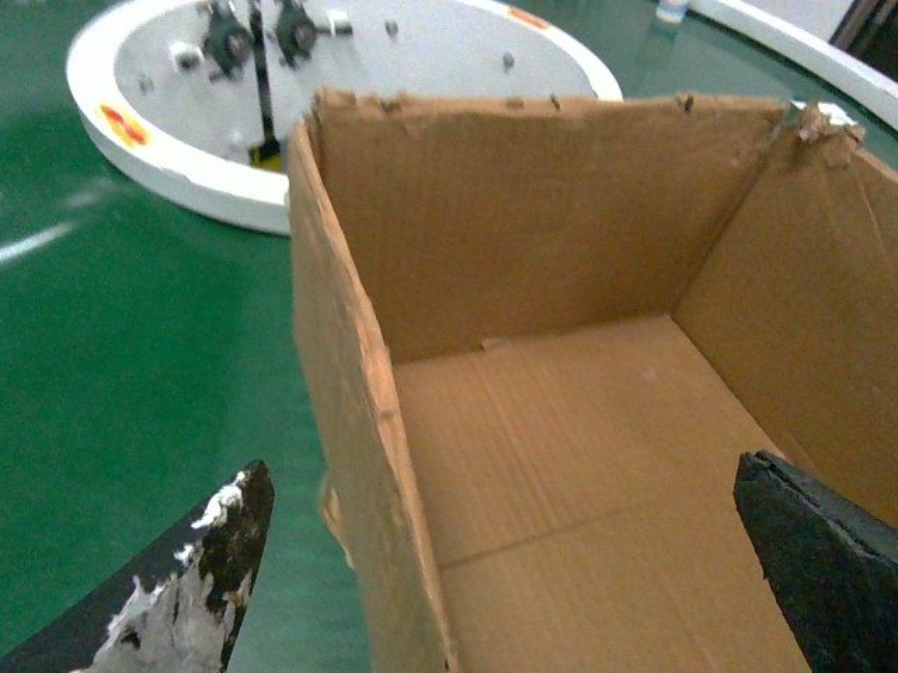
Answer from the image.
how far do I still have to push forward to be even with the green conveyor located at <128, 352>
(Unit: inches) 10.3
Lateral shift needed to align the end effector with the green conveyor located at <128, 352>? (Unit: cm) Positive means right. -23.9
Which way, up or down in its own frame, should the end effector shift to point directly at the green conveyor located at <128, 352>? down
